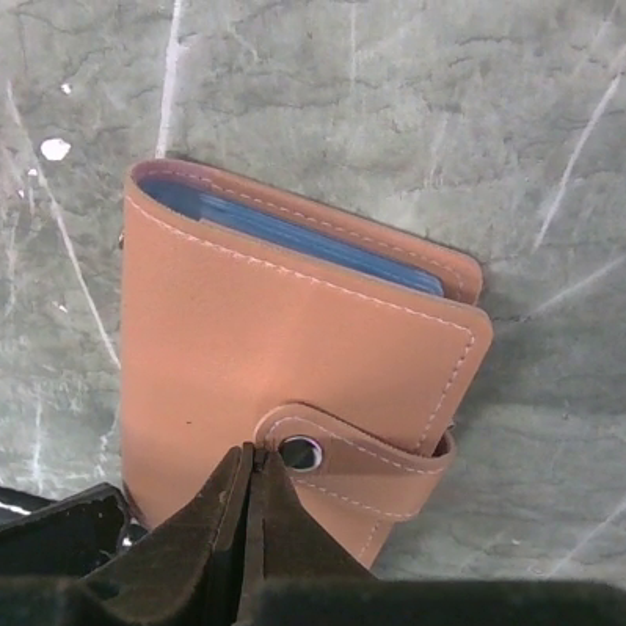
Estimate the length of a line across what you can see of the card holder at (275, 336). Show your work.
Real span ~ 7.7 cm
Opposite edges: (119, 335), (463, 397)
Span in pixels = sqrt((463 - 119)**2 + (397 - 335)**2) = 350 px
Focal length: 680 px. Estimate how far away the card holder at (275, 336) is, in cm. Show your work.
Depth = focal length * real span / span in pixels = 680 * 7.7 / 350 = 15.0 cm
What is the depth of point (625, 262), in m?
0.121
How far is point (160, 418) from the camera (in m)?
0.169
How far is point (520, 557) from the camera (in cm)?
17.7
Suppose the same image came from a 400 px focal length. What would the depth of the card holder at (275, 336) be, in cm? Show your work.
Depth = focal length * real span / span in pixels = 400 * 7.7 / 350 = 8.8 cm
